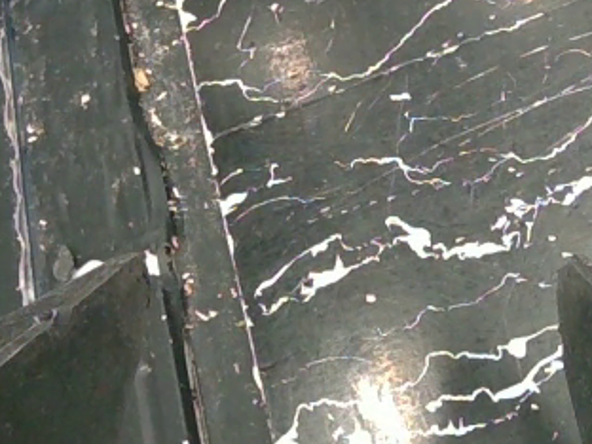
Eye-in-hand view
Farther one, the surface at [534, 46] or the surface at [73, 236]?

surface at [73, 236]

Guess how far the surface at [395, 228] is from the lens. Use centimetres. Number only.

30.1

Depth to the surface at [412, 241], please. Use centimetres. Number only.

29.8

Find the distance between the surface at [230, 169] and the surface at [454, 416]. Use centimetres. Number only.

14.3

